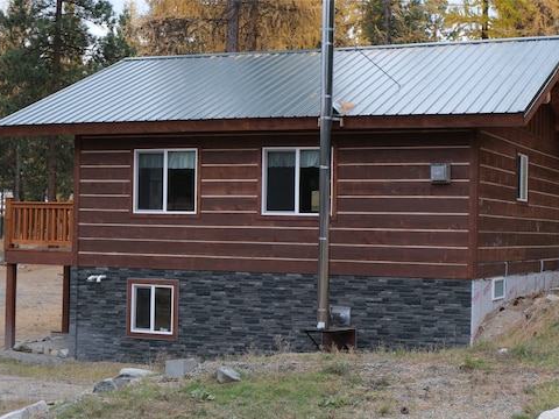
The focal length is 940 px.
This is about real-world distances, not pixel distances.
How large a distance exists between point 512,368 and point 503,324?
462cm

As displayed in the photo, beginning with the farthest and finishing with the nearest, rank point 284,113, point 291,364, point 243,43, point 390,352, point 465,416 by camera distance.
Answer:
point 243,43, point 284,113, point 390,352, point 291,364, point 465,416

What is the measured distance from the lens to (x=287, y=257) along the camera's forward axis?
15.2 metres

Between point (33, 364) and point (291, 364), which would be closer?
point (291, 364)

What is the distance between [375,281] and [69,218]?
244 inches

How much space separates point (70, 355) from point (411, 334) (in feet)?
21.5

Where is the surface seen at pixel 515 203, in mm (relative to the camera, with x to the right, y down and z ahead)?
(4061, -110, 16039)

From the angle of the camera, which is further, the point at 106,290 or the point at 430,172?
the point at 106,290

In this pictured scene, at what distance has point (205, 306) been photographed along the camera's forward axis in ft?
52.2

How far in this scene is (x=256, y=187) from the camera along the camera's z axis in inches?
606

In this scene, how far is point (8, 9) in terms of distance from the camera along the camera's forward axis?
98.3ft

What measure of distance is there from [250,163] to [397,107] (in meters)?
2.76

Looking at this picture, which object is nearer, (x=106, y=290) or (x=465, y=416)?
(x=465, y=416)

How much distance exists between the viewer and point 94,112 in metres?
16.6

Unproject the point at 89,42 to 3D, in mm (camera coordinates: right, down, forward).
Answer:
(-6147, -5400, 30627)

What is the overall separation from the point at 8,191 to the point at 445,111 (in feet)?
148

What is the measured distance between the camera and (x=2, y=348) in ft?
62.1

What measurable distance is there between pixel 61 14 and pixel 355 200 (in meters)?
18.3

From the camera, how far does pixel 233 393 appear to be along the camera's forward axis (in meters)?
8.77

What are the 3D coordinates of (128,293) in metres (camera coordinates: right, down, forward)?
(-2.63, 1.47, 16.52)

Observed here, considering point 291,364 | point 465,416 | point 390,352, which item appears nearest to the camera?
point 465,416

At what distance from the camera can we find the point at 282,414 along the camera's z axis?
8005mm

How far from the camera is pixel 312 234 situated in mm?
14967
